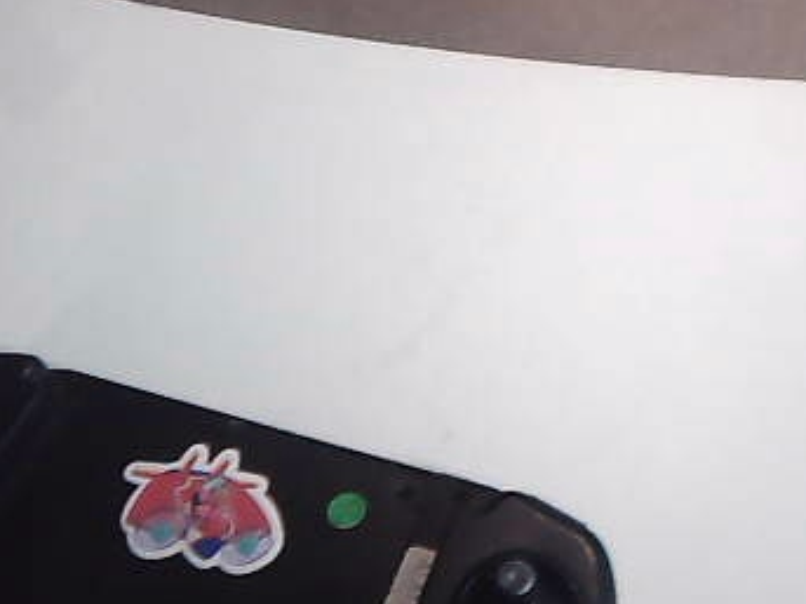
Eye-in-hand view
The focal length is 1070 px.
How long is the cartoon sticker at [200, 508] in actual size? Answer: 4.1cm
